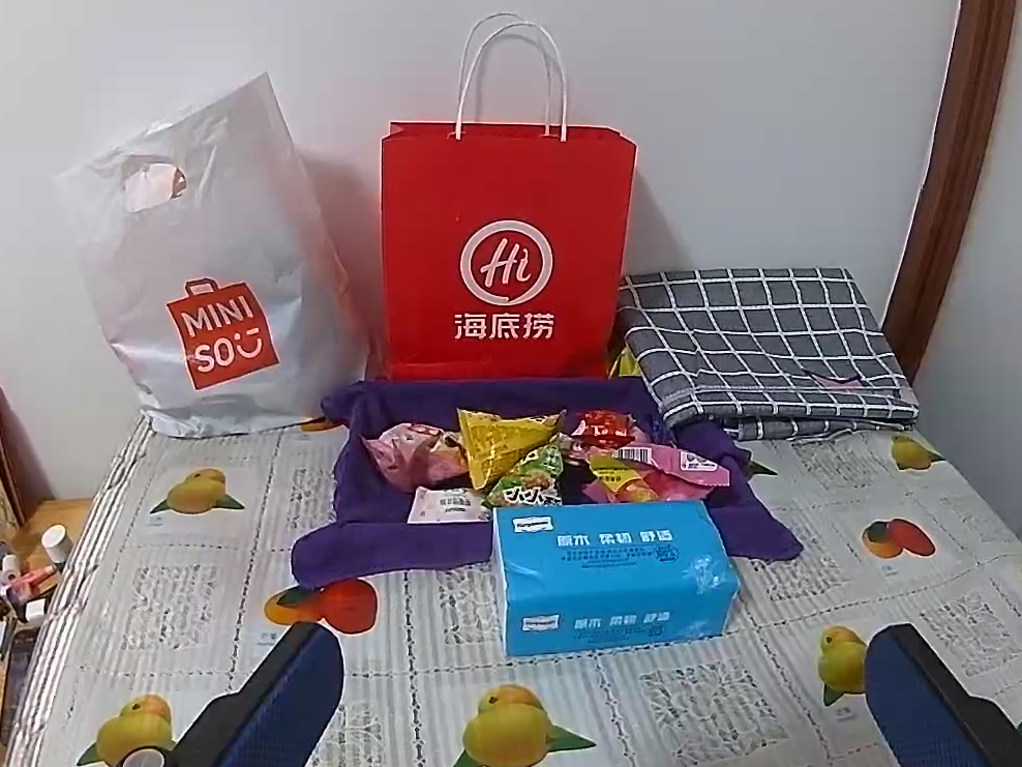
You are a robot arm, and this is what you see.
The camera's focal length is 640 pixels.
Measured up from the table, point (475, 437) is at five centimetres.
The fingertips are twenty-five centimetres off the table.
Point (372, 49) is thirty-five centimetres above the table.
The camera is thirty-five centimetres above the table.
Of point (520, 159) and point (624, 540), point (624, 540) is lower.
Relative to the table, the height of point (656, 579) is six centimetres.
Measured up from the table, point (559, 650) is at zero centimetres.
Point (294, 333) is eleven centimetres above the table.
